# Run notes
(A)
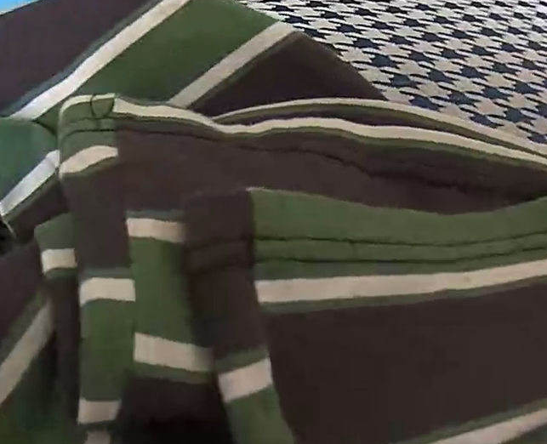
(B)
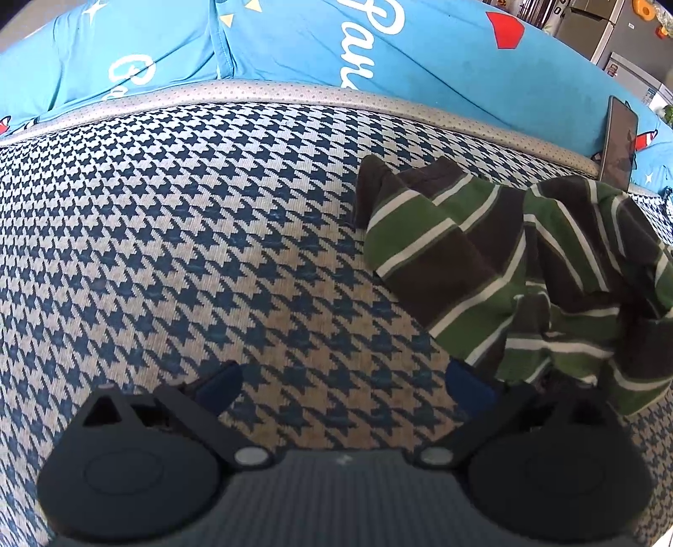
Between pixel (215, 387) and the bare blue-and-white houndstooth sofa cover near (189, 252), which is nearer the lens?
pixel (215, 387)
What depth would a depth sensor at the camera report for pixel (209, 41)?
approximately 9.2 inches
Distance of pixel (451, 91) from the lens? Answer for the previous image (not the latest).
approximately 13.0 inches
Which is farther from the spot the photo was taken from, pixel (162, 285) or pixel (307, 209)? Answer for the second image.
pixel (307, 209)
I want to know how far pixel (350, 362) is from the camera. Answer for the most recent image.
approximately 6.2 inches
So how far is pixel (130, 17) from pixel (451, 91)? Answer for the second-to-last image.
approximately 7.3 inches
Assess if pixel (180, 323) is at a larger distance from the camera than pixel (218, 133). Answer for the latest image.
no
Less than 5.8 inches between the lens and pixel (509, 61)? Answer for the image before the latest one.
no
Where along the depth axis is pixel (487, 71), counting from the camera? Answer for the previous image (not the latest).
approximately 13.9 inches
